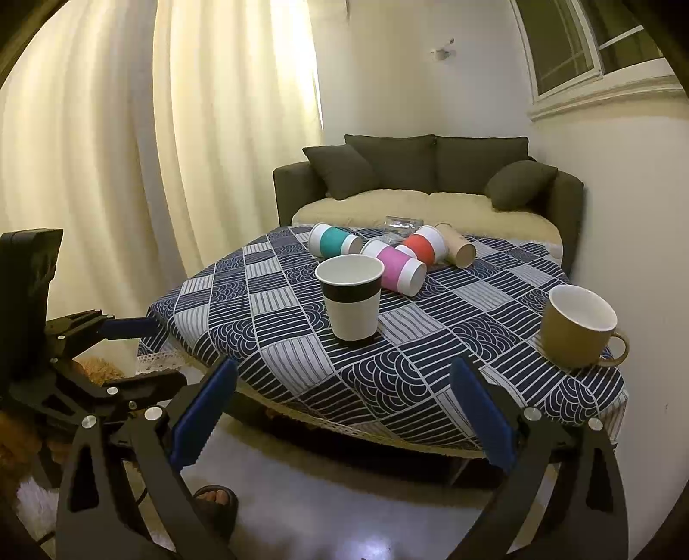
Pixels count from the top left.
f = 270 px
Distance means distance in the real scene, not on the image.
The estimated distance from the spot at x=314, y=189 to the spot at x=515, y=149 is 108.7 centimeters.
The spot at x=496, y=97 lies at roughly 104.1 centimeters from the camera.
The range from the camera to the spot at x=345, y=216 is 107.0 centimeters.
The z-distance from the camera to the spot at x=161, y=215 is 74.8 centimeters.
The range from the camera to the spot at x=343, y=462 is 53.0 centimeters.
